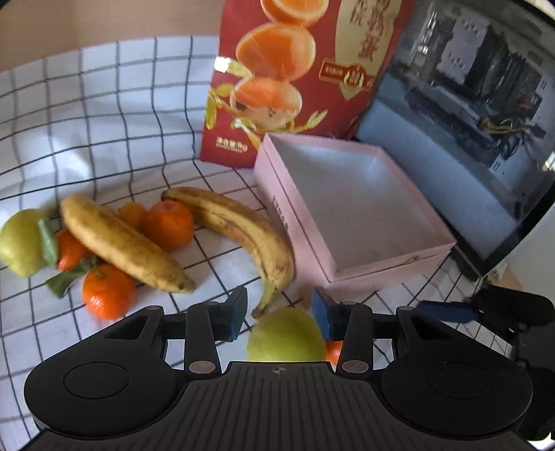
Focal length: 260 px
(1) quick check: the spot at (319, 295) or the spot at (500, 253) closer to cam?
Solution: The spot at (319, 295), I think.
(2) How far away does the spot at (243, 7) sit from the point where this was shot? Measure in inches.
Solution: The depth is 7.5 inches.
(3) the spot at (151, 99) or the spot at (401, 84) nearer to camera
Solution: The spot at (151, 99) is closest.
(4) Say how far the spot at (319, 295) is from the spot at (401, 84). Measure in inches.
Solution: Best guess: 18.1 inches.
(5) Can you tell how far the spot at (398, 226) is from the camera? Measure in inches.
Solution: 14.0 inches or so.
(6) What depth does the camera see the spot at (357, 223) at? Measure in inches.
Solution: 13.2 inches from the camera.
